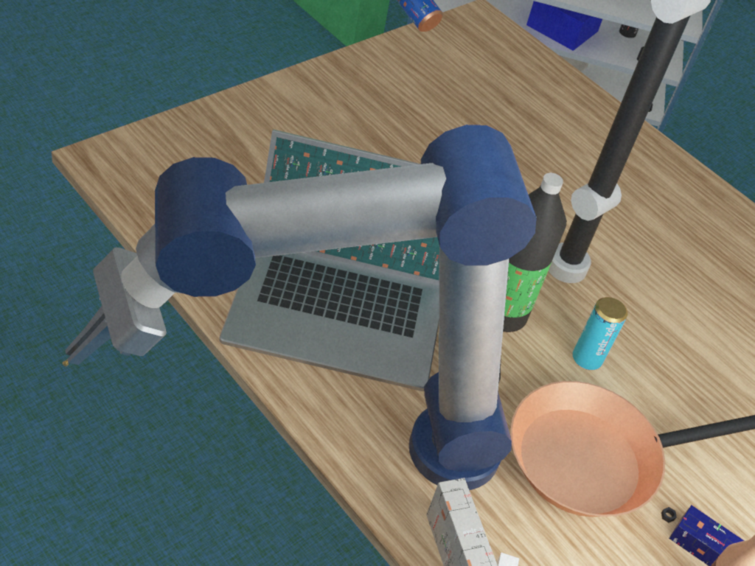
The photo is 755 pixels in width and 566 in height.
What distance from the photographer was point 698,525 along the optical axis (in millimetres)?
1470

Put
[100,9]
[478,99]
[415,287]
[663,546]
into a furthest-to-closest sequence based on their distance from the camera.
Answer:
[100,9], [478,99], [415,287], [663,546]

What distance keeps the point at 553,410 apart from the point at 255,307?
50.8cm

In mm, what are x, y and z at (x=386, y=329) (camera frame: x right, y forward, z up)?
(15, 1664, -76)

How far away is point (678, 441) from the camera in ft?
5.12

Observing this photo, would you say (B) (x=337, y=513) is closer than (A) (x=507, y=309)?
No

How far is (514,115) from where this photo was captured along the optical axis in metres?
2.12

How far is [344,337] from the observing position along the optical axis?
1.64 meters

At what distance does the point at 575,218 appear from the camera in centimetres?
174.0

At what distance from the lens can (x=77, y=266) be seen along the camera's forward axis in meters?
2.64

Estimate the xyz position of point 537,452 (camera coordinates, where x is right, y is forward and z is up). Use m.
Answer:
(0.245, 1.556, -0.261)

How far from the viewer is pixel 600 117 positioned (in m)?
2.16

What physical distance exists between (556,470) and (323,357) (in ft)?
1.31

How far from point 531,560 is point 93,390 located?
1.32 meters

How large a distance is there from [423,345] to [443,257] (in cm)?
49.2

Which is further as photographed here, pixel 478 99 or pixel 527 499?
pixel 478 99

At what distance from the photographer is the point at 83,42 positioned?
10.716 feet
